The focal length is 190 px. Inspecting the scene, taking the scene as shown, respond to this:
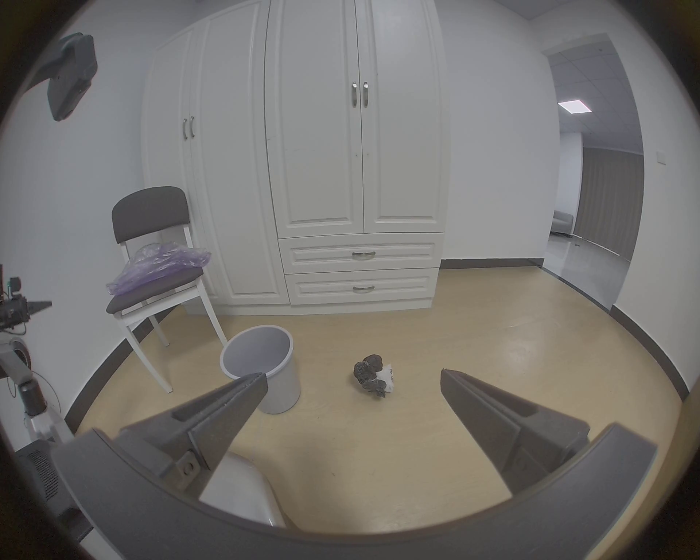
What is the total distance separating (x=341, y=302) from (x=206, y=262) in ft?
2.181

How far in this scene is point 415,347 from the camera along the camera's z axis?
0.798 m

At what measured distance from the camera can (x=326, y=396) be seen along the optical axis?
0.602m

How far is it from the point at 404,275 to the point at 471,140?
1227 mm

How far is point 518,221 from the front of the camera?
1.351 meters

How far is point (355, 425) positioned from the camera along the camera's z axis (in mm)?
506

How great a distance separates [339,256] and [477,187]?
50.37 inches

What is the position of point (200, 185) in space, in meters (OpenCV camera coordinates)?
(-0.710, -0.454, 0.686)

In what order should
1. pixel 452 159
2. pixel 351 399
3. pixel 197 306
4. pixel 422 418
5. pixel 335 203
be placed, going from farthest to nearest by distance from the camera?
pixel 452 159 → pixel 197 306 → pixel 335 203 → pixel 351 399 → pixel 422 418

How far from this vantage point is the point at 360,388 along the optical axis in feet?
2.077

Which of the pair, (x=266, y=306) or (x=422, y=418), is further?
(x=266, y=306)

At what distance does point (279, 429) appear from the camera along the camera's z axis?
1.591 feet

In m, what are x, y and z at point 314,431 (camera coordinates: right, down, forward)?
(-0.110, 0.468, 0.487)

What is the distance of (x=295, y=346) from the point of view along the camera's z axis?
83.1 cm

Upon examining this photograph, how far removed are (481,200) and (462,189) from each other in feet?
0.663

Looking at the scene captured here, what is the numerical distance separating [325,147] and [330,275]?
0.575 m

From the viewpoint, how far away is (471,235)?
4.629ft

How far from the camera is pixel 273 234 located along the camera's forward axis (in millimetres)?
823

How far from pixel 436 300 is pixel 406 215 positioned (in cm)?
60.4

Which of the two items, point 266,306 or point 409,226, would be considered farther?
point 266,306

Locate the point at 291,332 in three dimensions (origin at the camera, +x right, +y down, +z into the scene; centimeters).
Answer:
(-30.0, 26.1, 92.0)

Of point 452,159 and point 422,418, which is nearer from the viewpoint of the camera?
point 422,418

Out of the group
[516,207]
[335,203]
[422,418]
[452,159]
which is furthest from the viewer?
[516,207]
